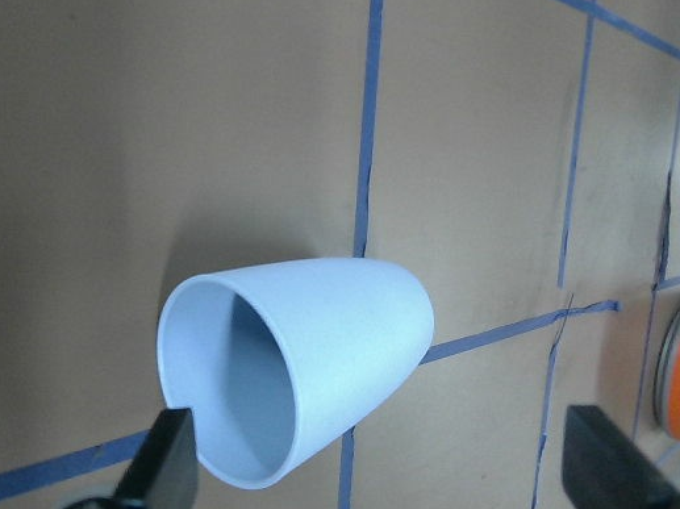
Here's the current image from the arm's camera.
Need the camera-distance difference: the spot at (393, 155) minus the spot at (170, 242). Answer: About 3.5 inches.
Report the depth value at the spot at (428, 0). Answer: About 13.2 inches.
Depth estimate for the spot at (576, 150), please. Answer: About 19.2 inches.
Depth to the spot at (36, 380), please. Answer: About 8.4 inches.
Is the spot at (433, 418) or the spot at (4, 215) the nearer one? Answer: The spot at (4, 215).
